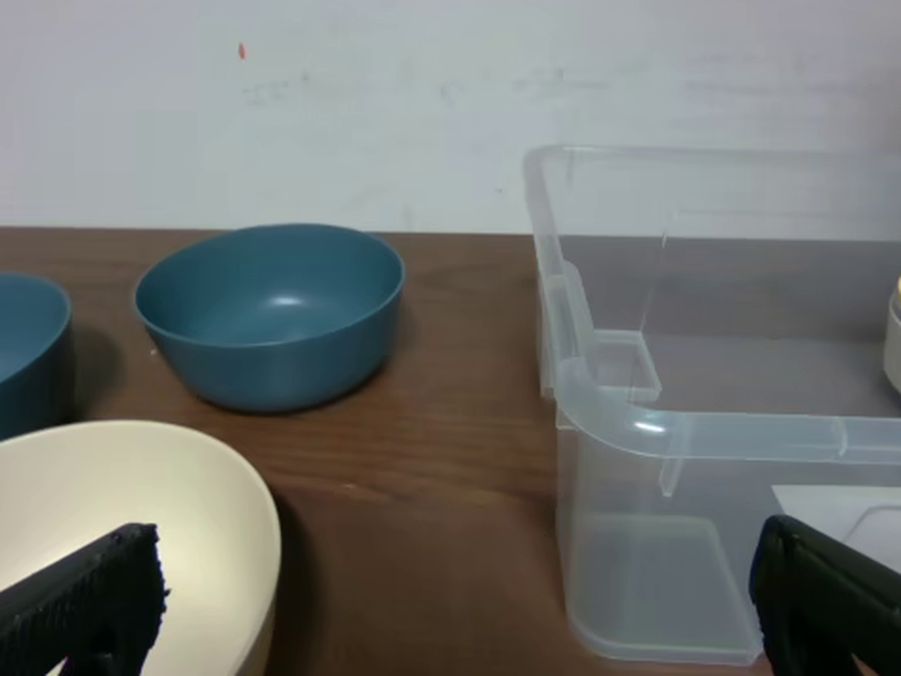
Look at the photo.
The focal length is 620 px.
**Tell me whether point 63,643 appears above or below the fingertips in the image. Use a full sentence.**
In the image, point 63,643 is below the fingertips.

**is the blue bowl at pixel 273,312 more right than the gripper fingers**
No.

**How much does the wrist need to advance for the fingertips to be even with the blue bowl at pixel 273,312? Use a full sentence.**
Depth-wise, along the approach, the blue bowl at pixel 273,312 lies in front of the fingers by 0.354m.

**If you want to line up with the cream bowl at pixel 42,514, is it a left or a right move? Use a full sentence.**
To reach the cream bowl at pixel 42,514, the hand has to go left.

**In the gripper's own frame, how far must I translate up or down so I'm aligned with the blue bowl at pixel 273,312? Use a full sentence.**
The up/down offset of the blue bowl at pixel 273,312 from the tool axis, in the end effector's frame, is 0.118m down.

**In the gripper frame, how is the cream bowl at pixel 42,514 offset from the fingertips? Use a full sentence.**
The TCP reaches the cream bowl at pixel 42,514 after a tool-frame translation of 0.174m to the left, 0.116m down and 0.134m forward.

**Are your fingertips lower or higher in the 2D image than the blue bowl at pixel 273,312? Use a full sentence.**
In the 2D image, the fingertips appear lower than the blue bowl at pixel 273,312.

